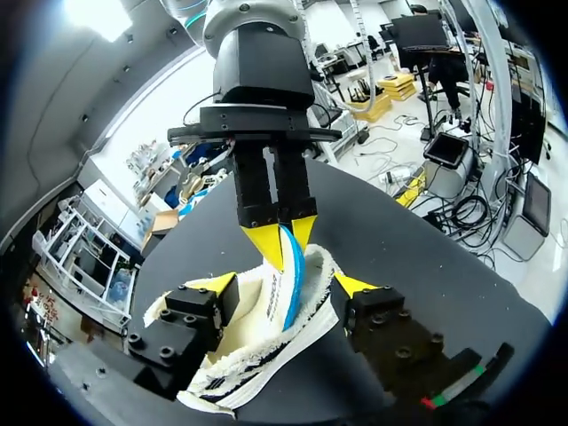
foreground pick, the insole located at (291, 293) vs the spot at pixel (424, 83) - The insole located at (291, 293)
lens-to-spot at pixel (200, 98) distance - 351 cm
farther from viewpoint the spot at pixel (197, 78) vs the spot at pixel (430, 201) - The spot at pixel (197, 78)
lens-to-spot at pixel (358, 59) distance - 381 cm
